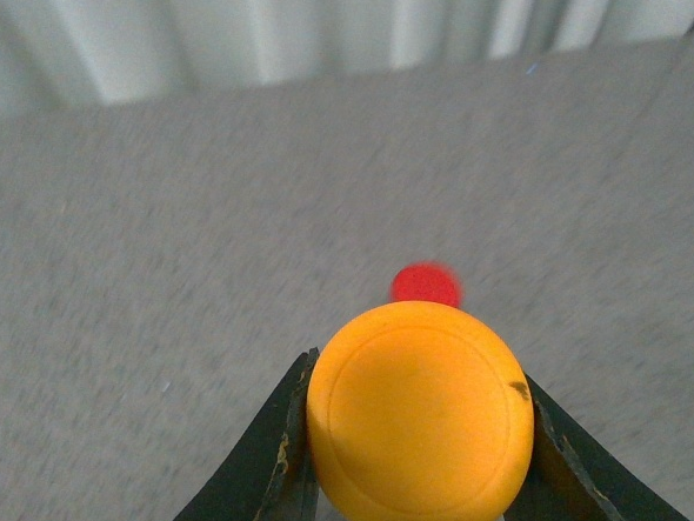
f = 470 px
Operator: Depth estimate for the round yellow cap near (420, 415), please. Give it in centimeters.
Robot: 7.6
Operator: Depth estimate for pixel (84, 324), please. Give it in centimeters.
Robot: 32.5
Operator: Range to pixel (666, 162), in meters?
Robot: 0.408
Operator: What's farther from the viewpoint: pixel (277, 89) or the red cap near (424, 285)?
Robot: pixel (277, 89)
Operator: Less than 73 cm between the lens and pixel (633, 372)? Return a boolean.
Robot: True
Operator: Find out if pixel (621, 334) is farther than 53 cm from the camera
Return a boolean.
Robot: False
